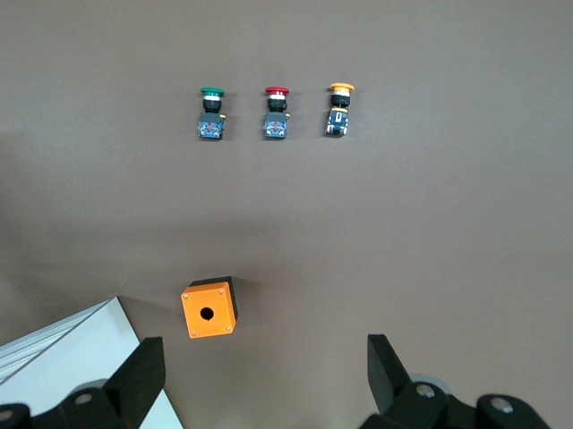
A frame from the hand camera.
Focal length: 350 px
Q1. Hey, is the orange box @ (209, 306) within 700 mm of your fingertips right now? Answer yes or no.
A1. yes

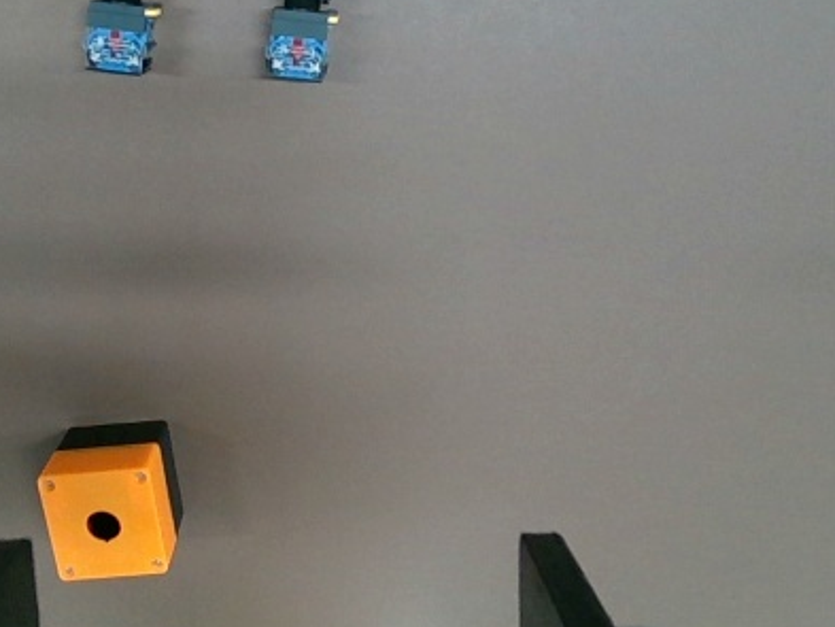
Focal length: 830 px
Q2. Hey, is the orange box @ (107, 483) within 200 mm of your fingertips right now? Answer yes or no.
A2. no

